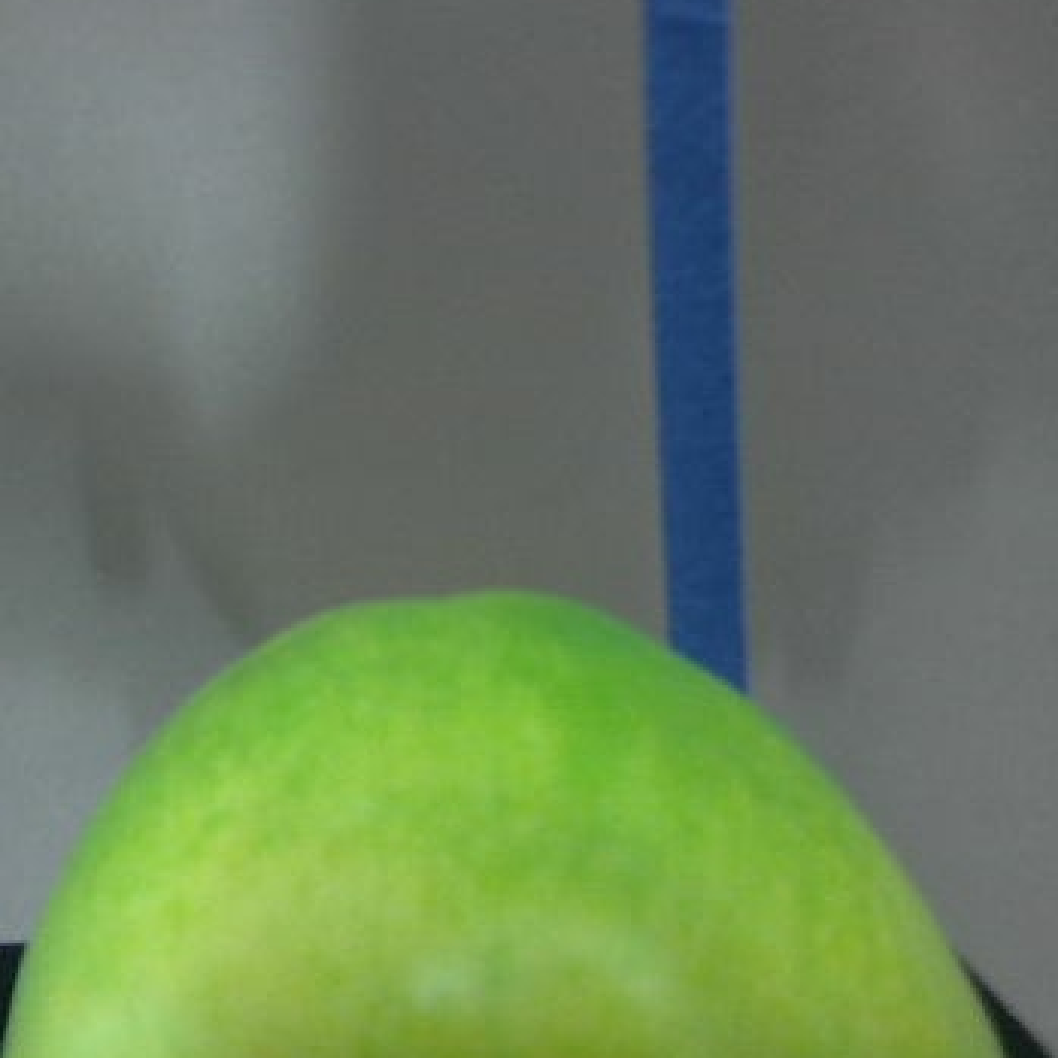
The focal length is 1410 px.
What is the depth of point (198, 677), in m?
0.189
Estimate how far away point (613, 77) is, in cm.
16.6
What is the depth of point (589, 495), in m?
0.182
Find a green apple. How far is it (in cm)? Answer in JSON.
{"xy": [465, 901], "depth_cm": 11.2}
